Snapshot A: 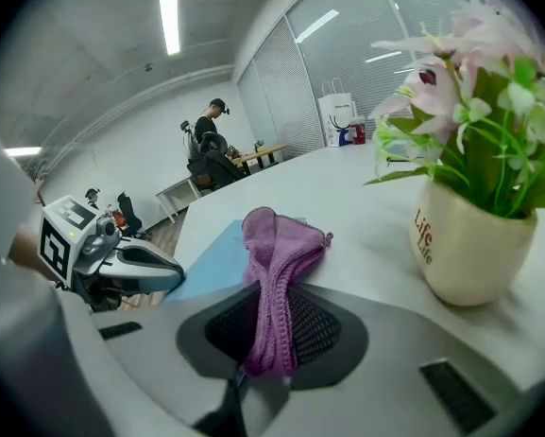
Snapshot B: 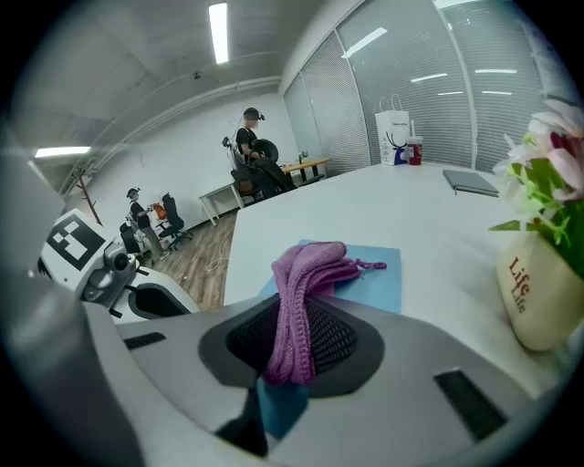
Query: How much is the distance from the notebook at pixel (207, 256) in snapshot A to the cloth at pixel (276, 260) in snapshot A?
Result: 14.8 cm
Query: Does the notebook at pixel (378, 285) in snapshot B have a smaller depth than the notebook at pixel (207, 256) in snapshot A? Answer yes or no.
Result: yes
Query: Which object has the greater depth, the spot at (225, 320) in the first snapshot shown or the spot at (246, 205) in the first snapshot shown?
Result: the spot at (246, 205) in the first snapshot shown
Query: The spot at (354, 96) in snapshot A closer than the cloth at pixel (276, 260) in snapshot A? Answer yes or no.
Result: no
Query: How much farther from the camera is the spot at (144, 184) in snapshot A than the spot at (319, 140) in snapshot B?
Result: 41.5 cm
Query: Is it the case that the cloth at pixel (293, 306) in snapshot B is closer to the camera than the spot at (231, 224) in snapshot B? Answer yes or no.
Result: yes
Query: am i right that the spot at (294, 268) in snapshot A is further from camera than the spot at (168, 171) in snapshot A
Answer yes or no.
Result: no
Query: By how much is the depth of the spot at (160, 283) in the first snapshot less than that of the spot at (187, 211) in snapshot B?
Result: 302.5 cm
